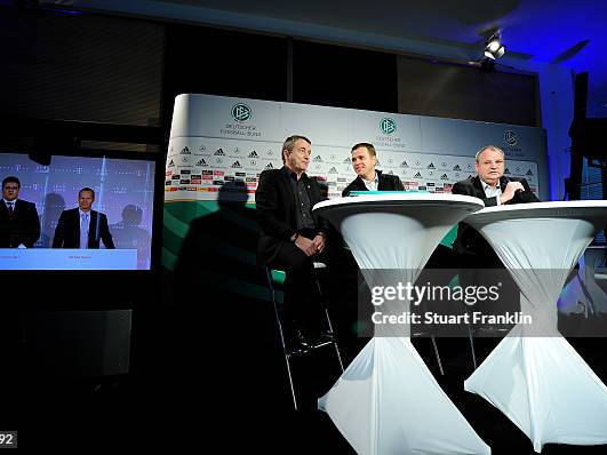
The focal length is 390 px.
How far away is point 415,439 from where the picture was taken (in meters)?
1.25

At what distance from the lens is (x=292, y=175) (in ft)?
9.11

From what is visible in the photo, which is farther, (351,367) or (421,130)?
(421,130)

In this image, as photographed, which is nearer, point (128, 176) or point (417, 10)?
point (128, 176)

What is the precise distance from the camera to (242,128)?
3.79 metres

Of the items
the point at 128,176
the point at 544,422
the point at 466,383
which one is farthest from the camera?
the point at 128,176

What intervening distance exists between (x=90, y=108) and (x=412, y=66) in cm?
374

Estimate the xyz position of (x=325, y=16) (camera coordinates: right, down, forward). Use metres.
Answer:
(0.24, -2.38, 4.42)

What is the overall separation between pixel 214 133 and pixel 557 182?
14.6 ft

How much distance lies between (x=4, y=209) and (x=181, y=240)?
52.3 inches

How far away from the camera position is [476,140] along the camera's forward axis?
14.9ft

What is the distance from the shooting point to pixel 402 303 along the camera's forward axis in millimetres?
1433

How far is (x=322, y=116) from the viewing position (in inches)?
158

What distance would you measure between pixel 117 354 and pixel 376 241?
1.92 m

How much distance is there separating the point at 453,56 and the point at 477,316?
3.75 meters

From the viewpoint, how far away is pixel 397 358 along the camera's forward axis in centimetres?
138

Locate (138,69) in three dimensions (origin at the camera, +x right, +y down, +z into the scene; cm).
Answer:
(-171, -164, 402)

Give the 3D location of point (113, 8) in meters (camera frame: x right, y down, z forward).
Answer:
(-1.95, -2.24, 3.97)

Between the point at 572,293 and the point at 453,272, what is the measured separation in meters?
3.22

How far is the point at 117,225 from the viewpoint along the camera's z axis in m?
2.69

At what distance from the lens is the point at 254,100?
12.5 ft

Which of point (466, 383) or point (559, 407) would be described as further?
point (466, 383)

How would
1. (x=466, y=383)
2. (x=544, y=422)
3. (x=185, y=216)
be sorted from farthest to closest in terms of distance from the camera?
(x=185, y=216) > (x=466, y=383) > (x=544, y=422)
